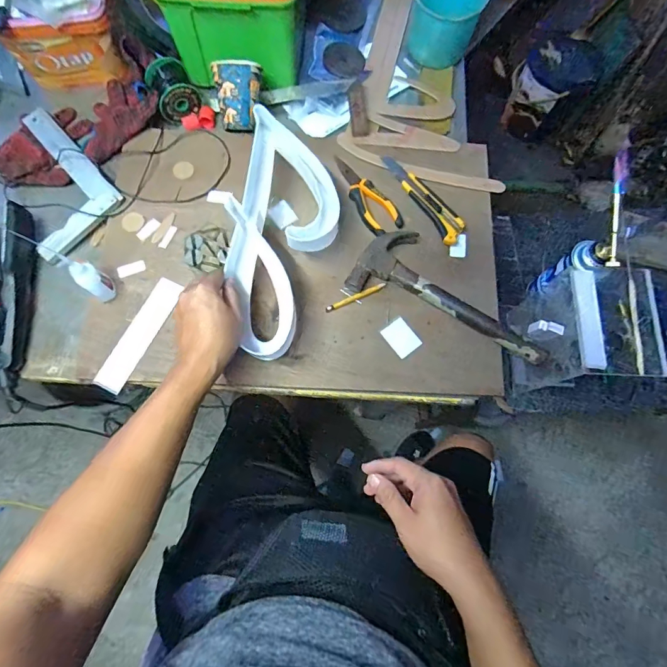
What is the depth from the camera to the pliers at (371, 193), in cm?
64.8
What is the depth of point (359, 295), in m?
0.61
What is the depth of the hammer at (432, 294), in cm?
59.8
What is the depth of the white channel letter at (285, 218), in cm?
56.2
